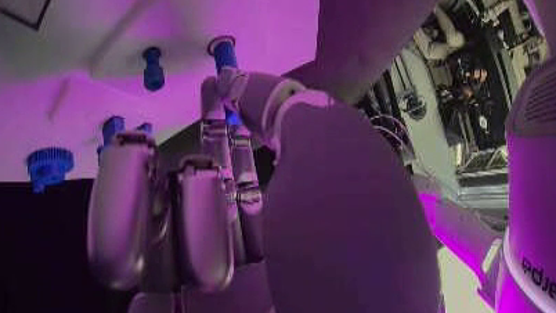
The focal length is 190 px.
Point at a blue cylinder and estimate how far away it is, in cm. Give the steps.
Location: (155, 76)
Edges: (152, 47), (154, 90)
Size in pixels = sqrt((154 - 152)^2 + (90 - 47)^2) = 43 px
Real size: about 2.3 cm
Distance from the camera = focal length * real size / size in pixels = 190 * 2.3 / 43 = 10.2 cm
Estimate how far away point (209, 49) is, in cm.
12.4
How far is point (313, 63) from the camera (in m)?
0.23
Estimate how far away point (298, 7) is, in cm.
12.7
